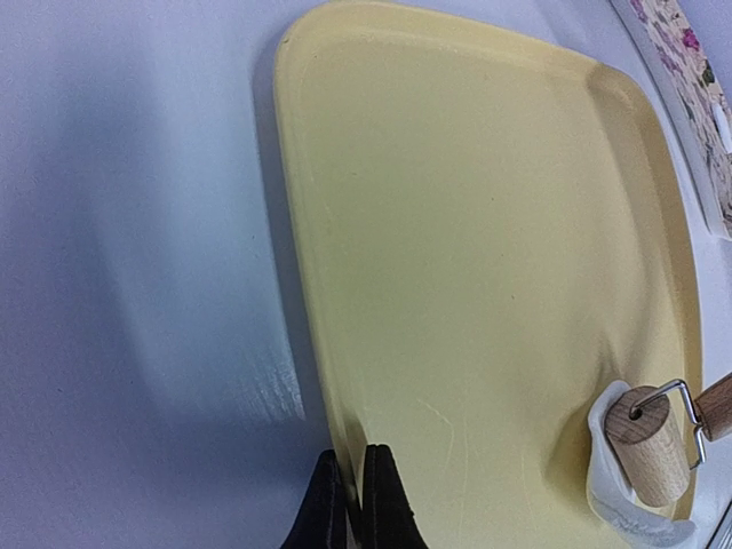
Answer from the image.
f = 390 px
the point at 25,296/the point at 339,109 closer to camera	The point at 25,296.
the point at 386,413/the point at 588,65 closer to camera	The point at 386,413.
the point at 561,423/the point at 372,491 closer to camera	The point at 372,491.
